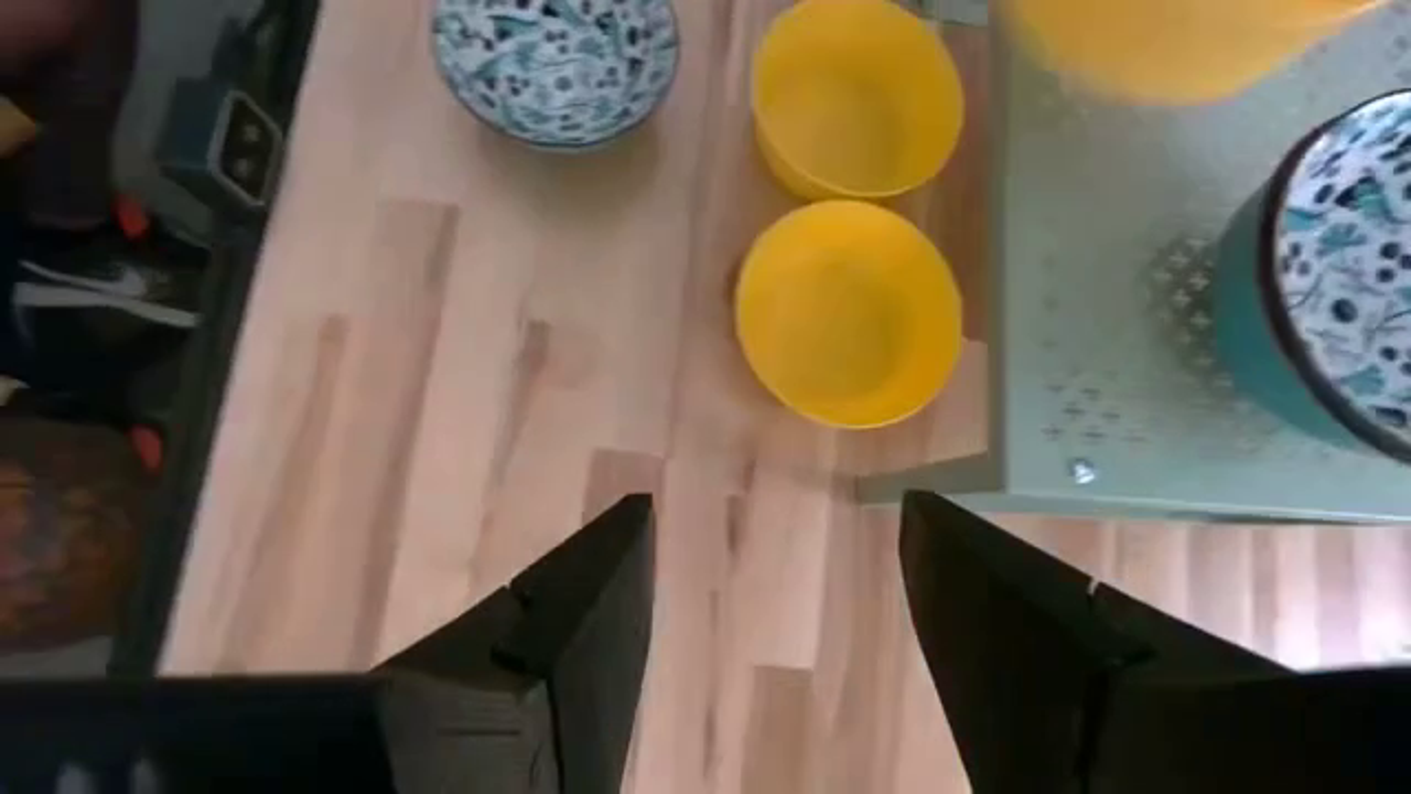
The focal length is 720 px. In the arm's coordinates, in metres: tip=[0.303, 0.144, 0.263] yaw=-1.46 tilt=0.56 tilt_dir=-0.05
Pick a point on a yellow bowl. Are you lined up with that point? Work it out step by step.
Yellow bowl: pixel (845, 290)
Going straight down, the gripper lands at: (690, 535)
Error right in the picture ≈ 0.087 m
Error up in the picture ≈ 0.137 m
Picture right, in the arm's axes = (cos(yaw), sin(yaw)) = (cos(-1.46), sin(-1.46)) = (0.111, -0.994)
Picture up, in the arm's axes = (-sin(yaw), cos(yaw)) = (0.994, 0.111)
Move = error right × picture right + error up × picture up = 0.087 × (0.111, -0.994) + 0.137 × (0.994, 0.111) = (0.146, -0.071) m
Target = tip + move = (0.303, 0.144) + (0.146, -0.071) = (0.449, 0.073) m
Length of the move = √(0.146² + (-0.071)²) = 0.162 m
Lined up (within 0.02 m)? 0.162 ≥ 0.02, so no
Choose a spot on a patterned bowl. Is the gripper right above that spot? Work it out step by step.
Patterned bowl: pixel (556, 65)
Going straight down, the gripper lands at: (690, 535)
Error right in the picture ≈ -0.079 m
Error up in the picture ≈ 0.258 m
Picture right, in the arm's axes = (cos(yaw), sin(yaw)) = (cos(-1.46), sin(-1.46)) = (0.111, -0.994)
Picture up, in the arm's axes = (-sin(yaw), cos(yaw)) = (0.994, 0.111)
Move = error right × picture right + error up × picture up = -0.079 × (0.111, -0.994) + 0.258 × (0.994, 0.111) = (0.248, 0.107) m
Target = tip + move = (0.303, 0.144) + (0.248, 0.107) = (0.551, 0.251) m
Length of the move = √(0.248² + 0.107²) = 0.270 m
Lined up (within 0.02 m)? 0.270 ≥ 0.02, so no
